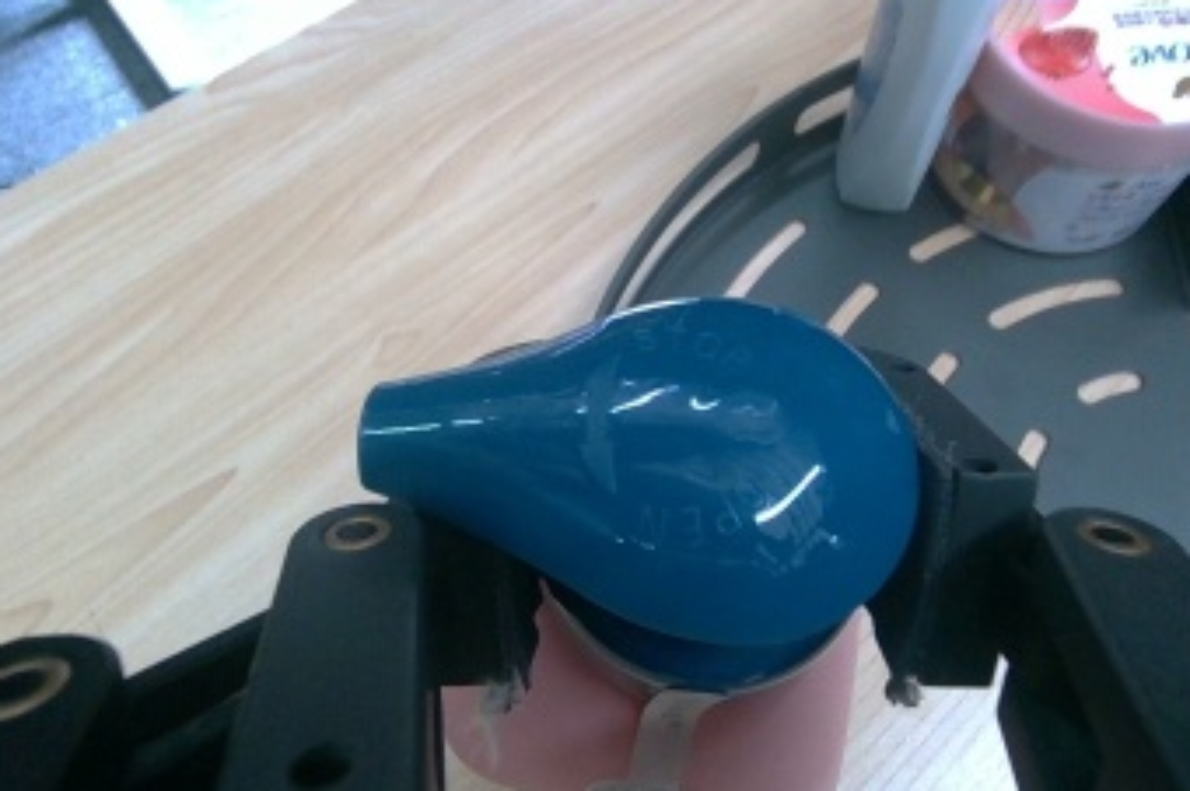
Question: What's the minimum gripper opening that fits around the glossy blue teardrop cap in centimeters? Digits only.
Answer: 4.7

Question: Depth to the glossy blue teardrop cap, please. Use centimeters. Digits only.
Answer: 7.4

